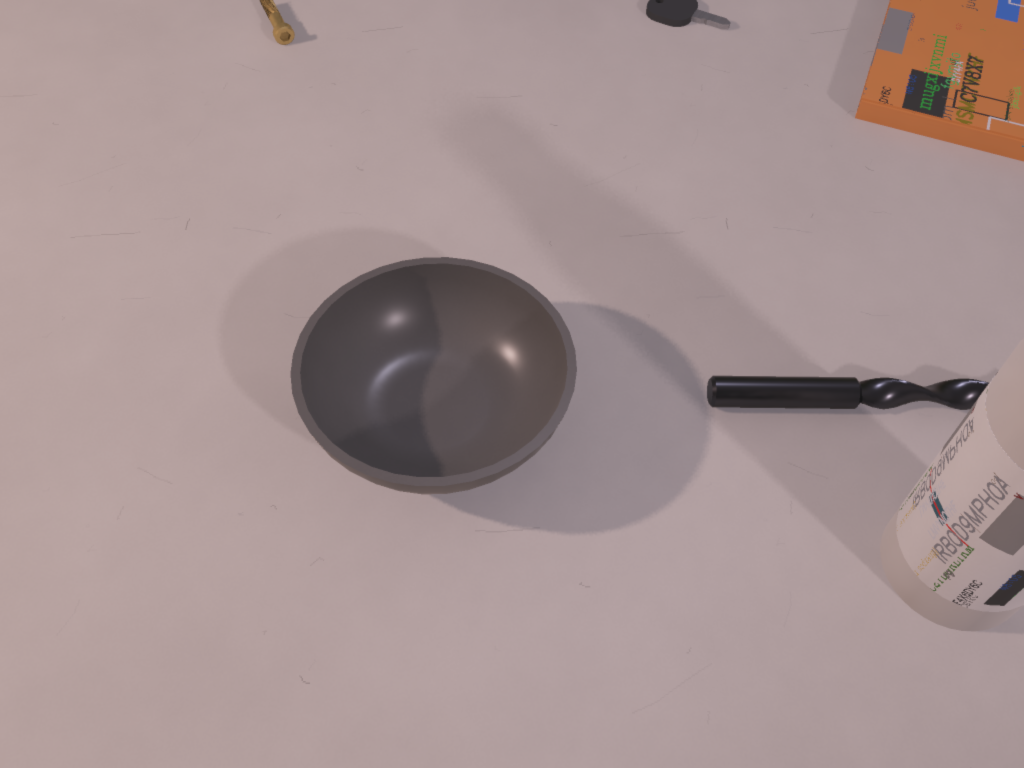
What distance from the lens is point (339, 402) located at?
0.31 meters

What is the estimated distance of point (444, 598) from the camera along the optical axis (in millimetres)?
286

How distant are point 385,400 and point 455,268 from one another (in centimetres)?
5.1

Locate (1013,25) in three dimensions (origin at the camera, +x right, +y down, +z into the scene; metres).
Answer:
(0.233, -0.166, 0.444)

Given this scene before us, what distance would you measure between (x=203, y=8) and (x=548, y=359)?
273 millimetres

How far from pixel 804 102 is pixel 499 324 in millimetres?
194

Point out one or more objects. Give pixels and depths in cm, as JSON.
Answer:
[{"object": "bolt", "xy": [278, 23], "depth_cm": 43.9}]

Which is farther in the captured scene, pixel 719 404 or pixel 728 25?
pixel 728 25

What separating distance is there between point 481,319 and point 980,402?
0.16m

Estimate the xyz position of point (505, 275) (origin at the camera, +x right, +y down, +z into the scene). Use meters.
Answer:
(-0.002, -0.037, 0.323)

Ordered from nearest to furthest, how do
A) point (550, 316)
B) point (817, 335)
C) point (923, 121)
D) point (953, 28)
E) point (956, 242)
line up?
point (550, 316), point (817, 335), point (956, 242), point (923, 121), point (953, 28)

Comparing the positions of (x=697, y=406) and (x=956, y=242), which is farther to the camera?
(x=956, y=242)

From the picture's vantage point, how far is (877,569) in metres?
0.29

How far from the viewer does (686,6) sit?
45.9cm

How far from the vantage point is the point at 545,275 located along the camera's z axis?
36.2cm

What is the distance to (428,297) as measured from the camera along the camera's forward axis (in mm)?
333

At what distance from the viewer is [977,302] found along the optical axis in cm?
35.8

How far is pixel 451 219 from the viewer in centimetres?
37.8
